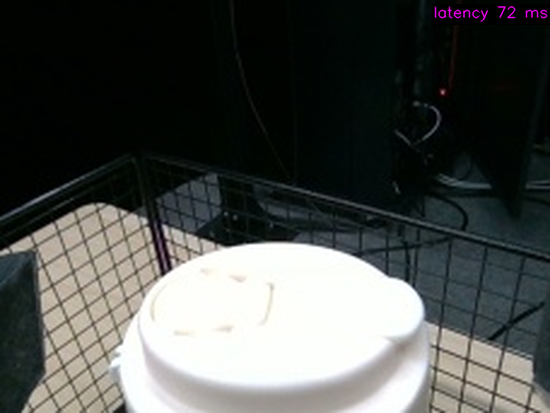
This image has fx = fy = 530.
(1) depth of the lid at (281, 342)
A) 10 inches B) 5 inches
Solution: B
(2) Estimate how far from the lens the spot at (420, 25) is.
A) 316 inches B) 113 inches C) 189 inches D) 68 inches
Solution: D
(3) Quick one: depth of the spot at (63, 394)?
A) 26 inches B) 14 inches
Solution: B
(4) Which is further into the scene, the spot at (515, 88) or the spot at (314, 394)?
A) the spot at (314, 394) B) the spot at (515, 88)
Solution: B
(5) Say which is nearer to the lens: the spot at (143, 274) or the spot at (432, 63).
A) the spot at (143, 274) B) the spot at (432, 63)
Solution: A
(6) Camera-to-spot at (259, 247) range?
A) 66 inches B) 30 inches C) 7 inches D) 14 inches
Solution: C
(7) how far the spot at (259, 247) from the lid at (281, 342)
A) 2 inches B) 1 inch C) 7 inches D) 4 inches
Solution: A
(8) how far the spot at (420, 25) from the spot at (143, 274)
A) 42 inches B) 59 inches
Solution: B
